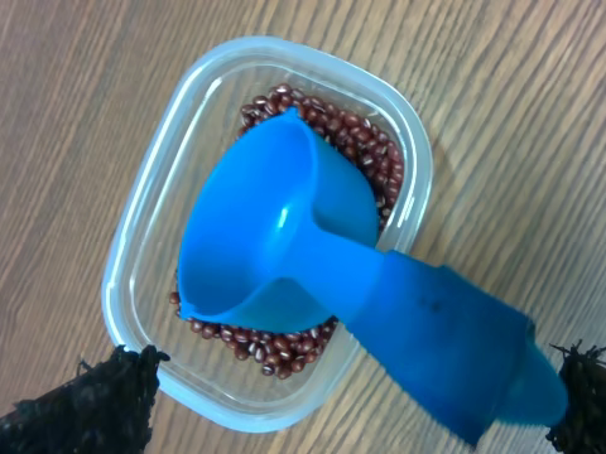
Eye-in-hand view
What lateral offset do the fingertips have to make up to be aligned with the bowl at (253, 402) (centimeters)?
Something like 4.7 centimeters to the left.
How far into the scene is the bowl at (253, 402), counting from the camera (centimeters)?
It's about 17.7 centimeters away.
